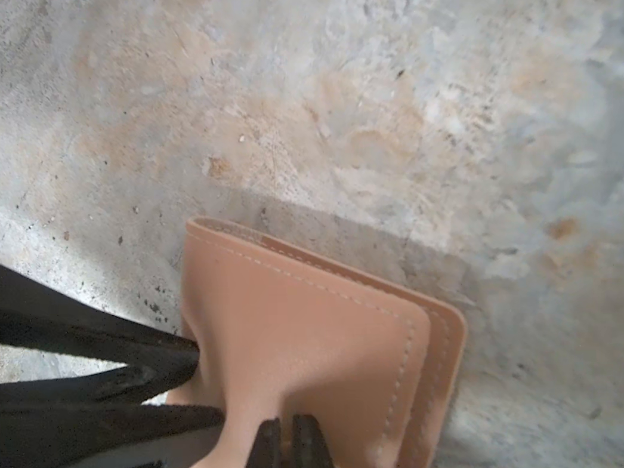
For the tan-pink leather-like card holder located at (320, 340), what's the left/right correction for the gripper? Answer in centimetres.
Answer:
right 0.7 centimeters
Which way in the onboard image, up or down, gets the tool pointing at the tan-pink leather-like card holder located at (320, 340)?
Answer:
up
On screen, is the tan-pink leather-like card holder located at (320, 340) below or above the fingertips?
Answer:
above
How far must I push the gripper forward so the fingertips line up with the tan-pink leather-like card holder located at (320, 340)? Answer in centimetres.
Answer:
~1.5 centimeters
